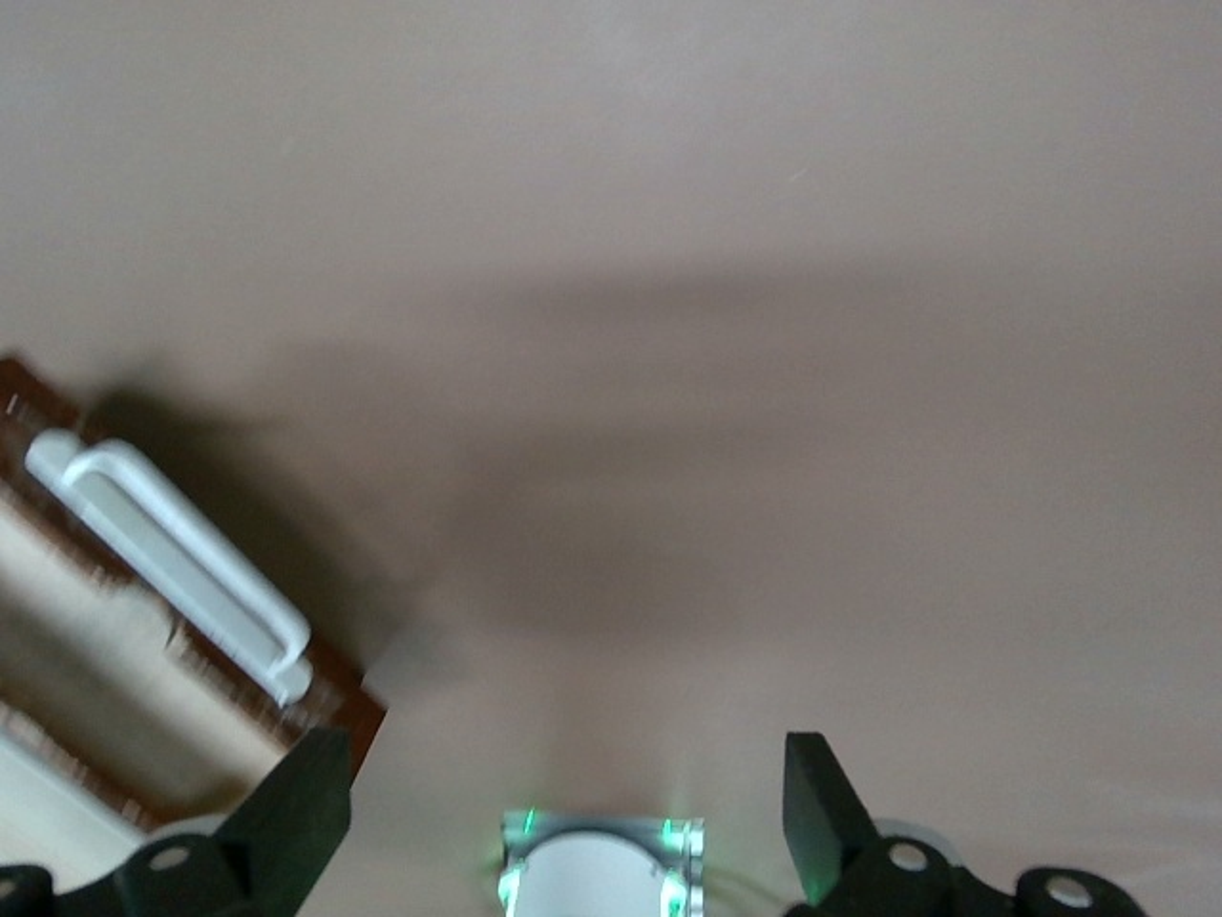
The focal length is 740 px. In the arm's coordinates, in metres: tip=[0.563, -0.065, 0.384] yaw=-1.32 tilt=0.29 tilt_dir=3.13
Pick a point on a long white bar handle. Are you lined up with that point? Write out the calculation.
Long white bar handle: pixel (178, 554)
Going straight down, the gripper lands at: (636, 313)
Error right in the image ≈ -0.253 m
Error up in the image ≈ -0.105 m
Image right, in the arm's axes = (cos(yaw), sin(yaw)) = (cos(-1.32), sin(-1.32)) = (0.248, -0.969)
Image up, in the arm's axes = (-sin(yaw), cos(yaw)) = (0.969, 0.248)
Move = error right × image right + error up × image up = -0.253 × (0.248, -0.969) + (-0.105) × (0.969, 0.248) = (-0.164, 0.219) m
New position = tip + move = (0.563, -0.065) + (-0.164, 0.219) = (0.399, 0.154) m
Distance to move = √((-0.164)² + 0.219²) = 0.274 m
Lined up (within 0.02 m)? 0.274 ≥ 0.02, so no
